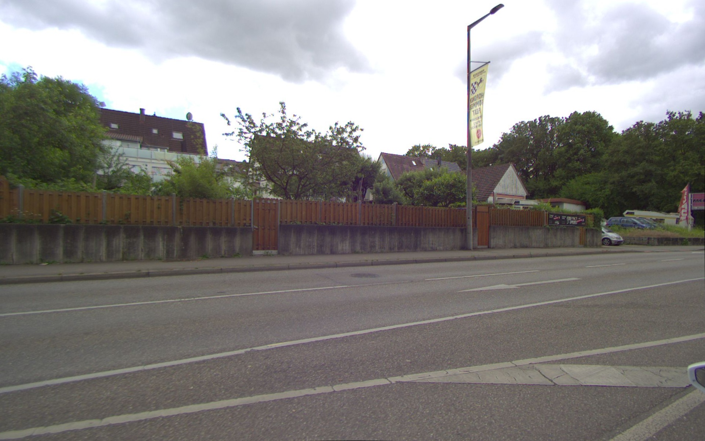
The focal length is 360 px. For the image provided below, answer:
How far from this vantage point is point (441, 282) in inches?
347

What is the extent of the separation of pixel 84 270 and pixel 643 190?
5983 cm

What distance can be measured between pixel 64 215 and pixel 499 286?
39.4ft

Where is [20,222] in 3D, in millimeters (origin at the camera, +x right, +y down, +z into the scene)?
(-9044, -24, 9773)

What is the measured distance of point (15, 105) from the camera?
519 inches

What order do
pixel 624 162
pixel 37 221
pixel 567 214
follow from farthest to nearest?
pixel 624 162 > pixel 567 214 > pixel 37 221

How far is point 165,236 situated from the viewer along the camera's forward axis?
11.6m

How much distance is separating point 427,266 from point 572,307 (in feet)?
18.0

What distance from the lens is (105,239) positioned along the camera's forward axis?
35.3 feet

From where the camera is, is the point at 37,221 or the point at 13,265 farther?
the point at 37,221

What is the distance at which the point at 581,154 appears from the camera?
60624 millimetres

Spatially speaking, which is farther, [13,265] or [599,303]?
[13,265]

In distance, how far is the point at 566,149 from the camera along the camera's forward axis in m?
62.3

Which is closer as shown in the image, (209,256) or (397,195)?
(209,256)

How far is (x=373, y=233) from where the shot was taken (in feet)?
51.8

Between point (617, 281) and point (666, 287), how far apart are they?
3.44ft

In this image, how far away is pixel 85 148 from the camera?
18.8 meters

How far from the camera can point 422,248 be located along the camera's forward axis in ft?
55.5

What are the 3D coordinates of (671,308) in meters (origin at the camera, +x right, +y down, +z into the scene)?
(5.70, 1.47, 6.52)

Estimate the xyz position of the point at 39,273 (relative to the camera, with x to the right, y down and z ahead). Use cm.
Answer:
(-697, 108, 798)

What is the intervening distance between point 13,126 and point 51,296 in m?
12.3

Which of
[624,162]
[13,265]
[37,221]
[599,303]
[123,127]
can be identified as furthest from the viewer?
[624,162]

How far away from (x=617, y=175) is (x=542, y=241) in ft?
129
